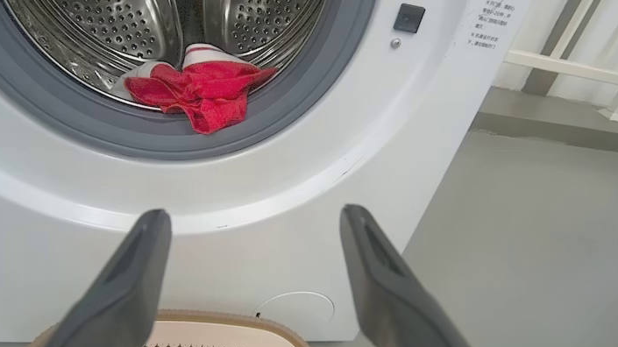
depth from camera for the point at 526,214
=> 101.1 centimetres.
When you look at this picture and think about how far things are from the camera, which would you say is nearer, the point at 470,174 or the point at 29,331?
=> The point at 29,331.
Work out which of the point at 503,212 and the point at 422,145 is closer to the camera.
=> The point at 422,145.
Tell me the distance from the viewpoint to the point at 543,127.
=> 139.0 centimetres.
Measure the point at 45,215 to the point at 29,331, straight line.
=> 18.5 centimetres.
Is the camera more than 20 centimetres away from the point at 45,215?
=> Yes.
